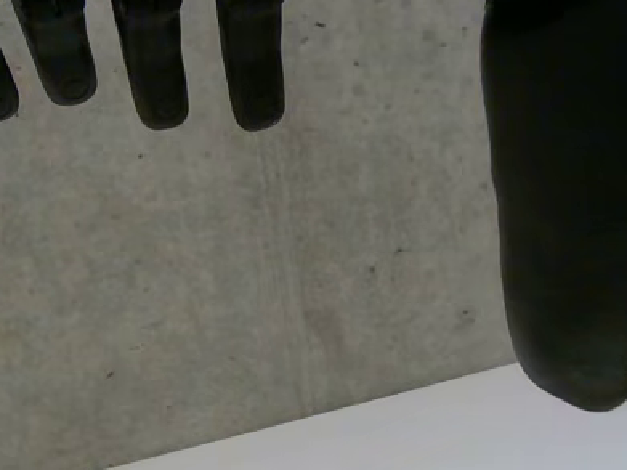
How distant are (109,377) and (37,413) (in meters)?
0.08

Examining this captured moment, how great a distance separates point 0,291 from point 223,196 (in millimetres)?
245

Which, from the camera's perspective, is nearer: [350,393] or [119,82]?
[119,82]

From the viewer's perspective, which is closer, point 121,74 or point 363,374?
point 121,74

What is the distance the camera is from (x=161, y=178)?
64.3 cm

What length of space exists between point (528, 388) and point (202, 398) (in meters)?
0.37

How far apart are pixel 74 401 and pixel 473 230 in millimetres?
495

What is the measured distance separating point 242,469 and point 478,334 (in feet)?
1.12

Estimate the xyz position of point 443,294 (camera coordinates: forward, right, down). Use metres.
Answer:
(0.763, 0.153, 0.072)

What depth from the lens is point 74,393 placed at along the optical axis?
62.5 centimetres

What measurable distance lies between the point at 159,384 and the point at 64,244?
177 mm

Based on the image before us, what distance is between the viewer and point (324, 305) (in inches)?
28.07

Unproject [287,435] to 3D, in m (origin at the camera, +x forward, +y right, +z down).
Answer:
(0.668, -0.028, 0.217)

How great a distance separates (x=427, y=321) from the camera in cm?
75.8

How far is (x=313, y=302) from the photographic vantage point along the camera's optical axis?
27.88 inches

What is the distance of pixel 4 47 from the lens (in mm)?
590

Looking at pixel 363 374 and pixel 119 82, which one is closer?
pixel 119 82

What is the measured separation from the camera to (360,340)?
0.73 metres

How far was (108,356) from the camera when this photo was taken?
0.64m

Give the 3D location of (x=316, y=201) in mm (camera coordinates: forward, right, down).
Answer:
(702, 2, -36)

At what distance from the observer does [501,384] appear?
0.74 m
